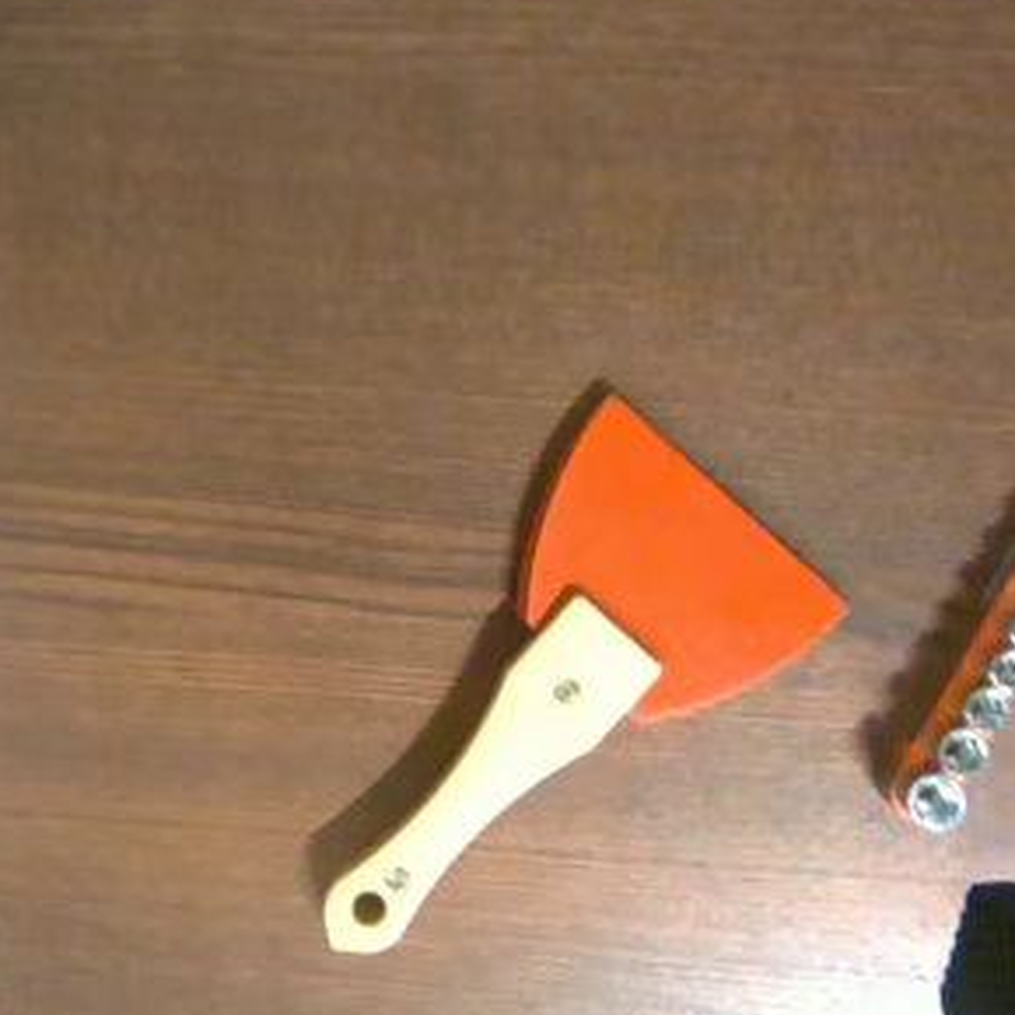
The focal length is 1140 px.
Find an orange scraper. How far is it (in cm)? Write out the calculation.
Position in the image: (600, 642)
Edges: (336, 949), (730, 498)
Span in pixels = sqrt((730 - 336)^2 + (949 - 498)^2) = 599 px
Actual span ≈ 18.0 cm
Depth = focal length * actual span / span in pixels = 1140 * 18.0 / 599 = 34.3 cm
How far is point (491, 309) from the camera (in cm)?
35.6
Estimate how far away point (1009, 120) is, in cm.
35.0
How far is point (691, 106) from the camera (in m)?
0.354
